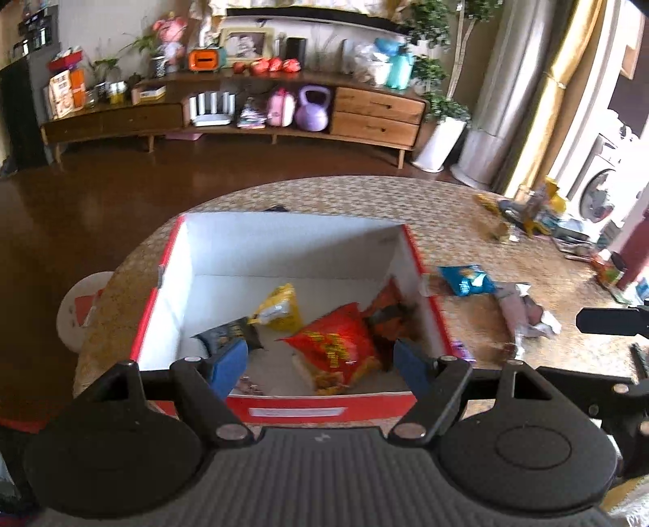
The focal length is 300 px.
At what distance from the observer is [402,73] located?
139.0 cm

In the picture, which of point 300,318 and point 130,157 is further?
point 130,157

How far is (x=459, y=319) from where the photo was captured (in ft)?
1.346

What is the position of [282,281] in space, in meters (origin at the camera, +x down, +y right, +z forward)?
(0.015, -0.054, 0.411)

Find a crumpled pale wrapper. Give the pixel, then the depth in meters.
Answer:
(523, 311), 0.378 meters

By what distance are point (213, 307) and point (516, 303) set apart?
0.437 metres

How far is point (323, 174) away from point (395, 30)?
0.976 metres

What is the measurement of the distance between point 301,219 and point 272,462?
317 millimetres

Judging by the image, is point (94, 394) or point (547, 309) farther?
point (547, 309)

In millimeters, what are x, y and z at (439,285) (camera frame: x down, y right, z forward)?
(24, 185, 450)

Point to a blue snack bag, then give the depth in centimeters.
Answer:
[467, 279], 42.0 centimeters

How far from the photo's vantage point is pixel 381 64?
131.0 cm

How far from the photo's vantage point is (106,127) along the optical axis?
1355mm

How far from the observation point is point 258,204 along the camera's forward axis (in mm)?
529

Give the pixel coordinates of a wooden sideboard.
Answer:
(263,80)

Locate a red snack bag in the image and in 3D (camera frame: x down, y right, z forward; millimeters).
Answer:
[337, 345], at (70, 15, 280)

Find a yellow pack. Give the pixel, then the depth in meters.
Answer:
(527,211), 0.605 meters

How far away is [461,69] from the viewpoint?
139.9cm

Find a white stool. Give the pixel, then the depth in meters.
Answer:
(66,320), 0.606 meters

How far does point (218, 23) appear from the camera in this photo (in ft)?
3.918

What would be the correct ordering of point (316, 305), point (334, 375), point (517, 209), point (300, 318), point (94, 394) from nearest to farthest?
point (94, 394) → point (334, 375) → point (300, 318) → point (316, 305) → point (517, 209)

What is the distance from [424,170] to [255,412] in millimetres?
1862

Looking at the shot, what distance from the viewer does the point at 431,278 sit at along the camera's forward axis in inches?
18.07
